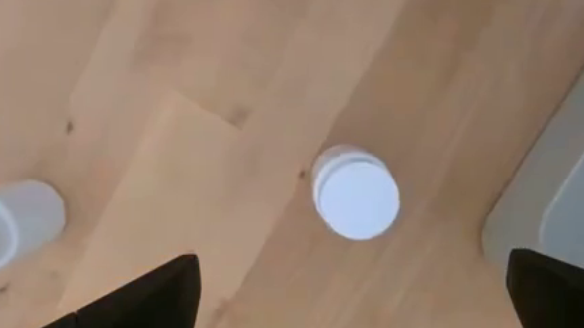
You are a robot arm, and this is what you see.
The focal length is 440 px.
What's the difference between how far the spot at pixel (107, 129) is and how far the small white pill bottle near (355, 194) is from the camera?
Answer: 7.0 cm
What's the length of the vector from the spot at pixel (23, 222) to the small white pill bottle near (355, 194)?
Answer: 16.7 cm
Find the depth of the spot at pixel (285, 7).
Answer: 25.2 cm
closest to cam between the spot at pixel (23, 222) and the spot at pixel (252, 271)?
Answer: The spot at pixel (23, 222)
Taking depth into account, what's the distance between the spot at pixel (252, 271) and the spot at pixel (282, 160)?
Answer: 7.1 cm
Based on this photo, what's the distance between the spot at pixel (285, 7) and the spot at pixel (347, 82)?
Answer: 5.4 cm
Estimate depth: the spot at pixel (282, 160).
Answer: 26.2 cm
